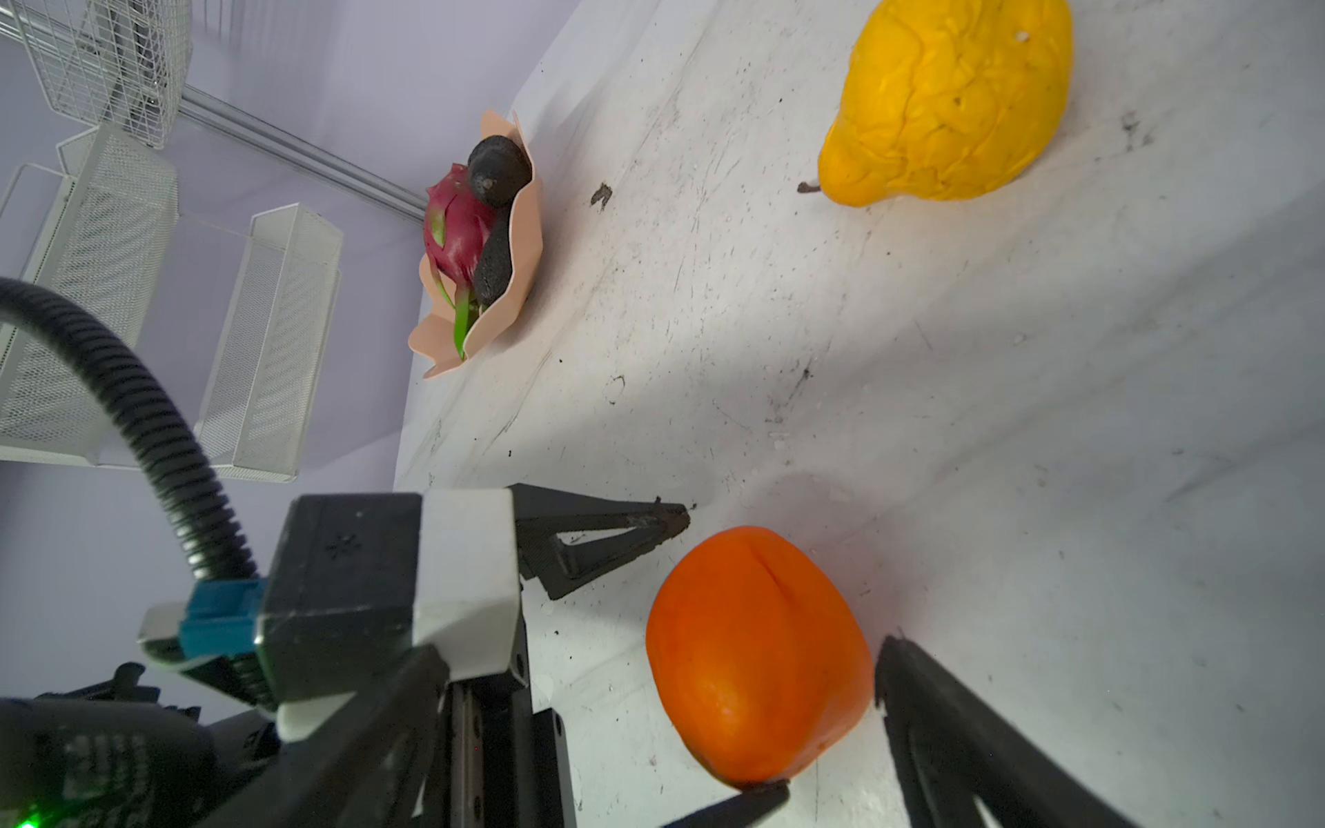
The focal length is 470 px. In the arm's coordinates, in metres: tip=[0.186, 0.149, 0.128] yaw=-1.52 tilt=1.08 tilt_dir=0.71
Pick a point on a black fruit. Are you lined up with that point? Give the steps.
Black fruit: at (499, 165)
Spot straight below the gripper: (835, 639)
Gap right in the image ≈ -0.247 m
Gap up in the image ≈ 0.319 m
Image right, in the arm's axes = (cos(yaw), sin(yaw)) = (cos(-1.52), sin(-1.52)) = (0.051, -0.999)
Image up, in the arm's axes = (-sin(yaw), cos(yaw)) = (0.999, 0.051)
Move = gap right × image right + gap up × image up = -0.247 × (0.051, -0.999) + 0.319 × (0.999, 0.051) = (0.306, 0.263) m
New position = tip + move = (0.186, 0.149) + (0.306, 0.263) = (0.492, 0.412) m
Length of the move = √(0.306² + 0.263²) = 0.403 m
Lined up (within 0.02 m)? 0.403 ≥ 0.02, so no
